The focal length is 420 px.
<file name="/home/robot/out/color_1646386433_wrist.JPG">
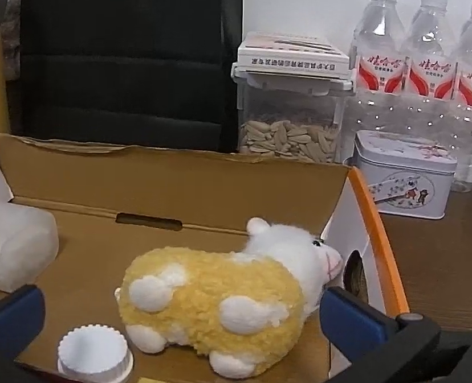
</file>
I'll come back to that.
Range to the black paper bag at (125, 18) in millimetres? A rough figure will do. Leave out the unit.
407

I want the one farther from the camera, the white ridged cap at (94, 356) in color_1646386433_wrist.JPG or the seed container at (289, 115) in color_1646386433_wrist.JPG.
seed container

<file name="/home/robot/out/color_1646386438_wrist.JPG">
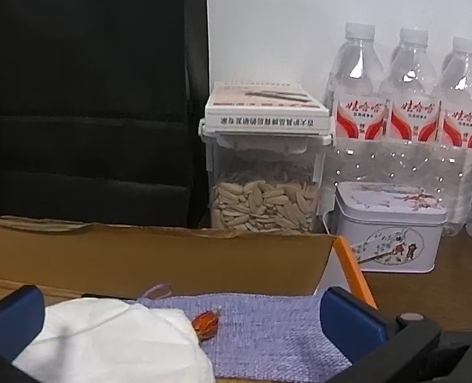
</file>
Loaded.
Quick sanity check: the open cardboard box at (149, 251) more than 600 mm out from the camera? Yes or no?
No

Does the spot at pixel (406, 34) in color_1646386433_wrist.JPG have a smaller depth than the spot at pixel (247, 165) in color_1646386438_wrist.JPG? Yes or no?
No

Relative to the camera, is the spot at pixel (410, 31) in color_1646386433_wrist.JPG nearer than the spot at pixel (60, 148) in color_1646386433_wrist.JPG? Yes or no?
No

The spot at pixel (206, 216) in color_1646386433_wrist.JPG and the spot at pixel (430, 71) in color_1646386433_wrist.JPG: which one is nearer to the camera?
spot at pixel (206, 216) in color_1646386433_wrist.JPG

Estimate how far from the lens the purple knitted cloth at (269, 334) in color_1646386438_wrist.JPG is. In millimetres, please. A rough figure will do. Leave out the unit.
202

